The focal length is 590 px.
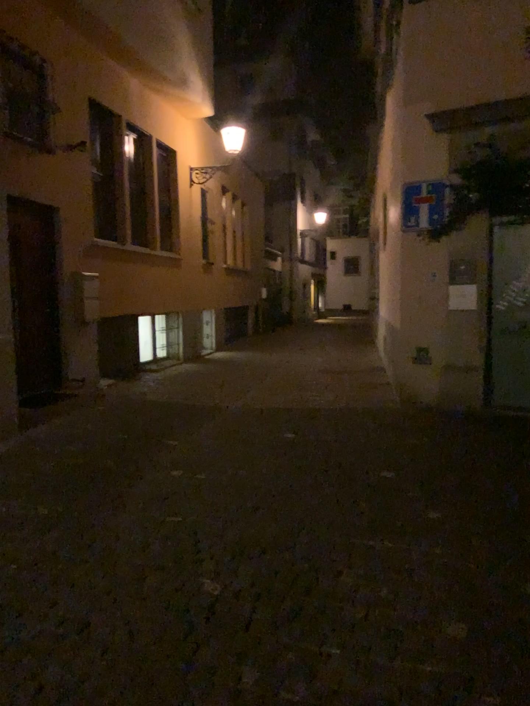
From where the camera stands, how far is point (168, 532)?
141 inches

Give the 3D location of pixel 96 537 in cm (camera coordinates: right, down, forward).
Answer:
(-100, 116, 352)

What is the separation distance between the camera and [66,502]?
4059 millimetres

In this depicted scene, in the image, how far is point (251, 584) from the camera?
2.98 m

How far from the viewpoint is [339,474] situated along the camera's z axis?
4.55 meters

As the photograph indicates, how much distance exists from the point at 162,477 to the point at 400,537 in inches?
77.6

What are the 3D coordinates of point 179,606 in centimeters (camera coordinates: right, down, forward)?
(-40, 125, 280)

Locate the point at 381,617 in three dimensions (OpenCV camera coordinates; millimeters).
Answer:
(536, 1248, 2684)

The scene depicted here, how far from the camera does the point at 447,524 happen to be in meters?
3.61

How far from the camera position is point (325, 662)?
7.87 feet

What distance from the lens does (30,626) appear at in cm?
262

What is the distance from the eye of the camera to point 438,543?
337 cm

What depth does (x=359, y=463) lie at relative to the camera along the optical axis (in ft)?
15.7

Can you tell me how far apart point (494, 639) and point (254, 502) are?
1883 millimetres

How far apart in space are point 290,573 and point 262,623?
17.5 inches
